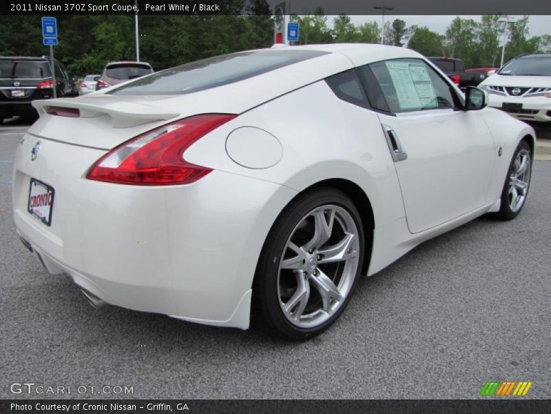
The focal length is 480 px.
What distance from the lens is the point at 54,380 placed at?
78.9 inches

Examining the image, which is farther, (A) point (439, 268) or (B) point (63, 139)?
(A) point (439, 268)

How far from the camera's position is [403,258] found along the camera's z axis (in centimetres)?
342

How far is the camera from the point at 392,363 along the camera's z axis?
216 centimetres

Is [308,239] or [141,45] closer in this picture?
[308,239]

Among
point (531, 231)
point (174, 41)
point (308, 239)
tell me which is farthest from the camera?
point (174, 41)

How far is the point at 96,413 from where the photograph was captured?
1.84 meters

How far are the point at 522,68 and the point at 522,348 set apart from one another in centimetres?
993

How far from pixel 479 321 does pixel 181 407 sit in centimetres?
159

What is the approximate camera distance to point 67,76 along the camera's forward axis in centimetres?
1409

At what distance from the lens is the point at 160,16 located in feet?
149

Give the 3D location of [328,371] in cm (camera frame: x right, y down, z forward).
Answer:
(23, 72, 210)

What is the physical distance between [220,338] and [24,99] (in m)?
11.0

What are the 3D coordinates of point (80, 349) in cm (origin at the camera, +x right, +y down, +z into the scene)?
(-90, 66, 223)

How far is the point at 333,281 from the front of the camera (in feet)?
8.23

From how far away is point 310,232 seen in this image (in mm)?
2320

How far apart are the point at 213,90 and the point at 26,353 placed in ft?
4.82

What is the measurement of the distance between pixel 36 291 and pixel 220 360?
4.37 ft

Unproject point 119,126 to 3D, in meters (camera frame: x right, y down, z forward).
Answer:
(-0.64, -0.33, 1.98)

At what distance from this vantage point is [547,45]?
7450 centimetres

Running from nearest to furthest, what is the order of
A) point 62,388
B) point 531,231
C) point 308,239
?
point 62,388 < point 308,239 < point 531,231

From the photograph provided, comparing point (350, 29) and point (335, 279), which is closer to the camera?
point (335, 279)

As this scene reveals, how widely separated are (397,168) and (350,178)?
1.35 feet
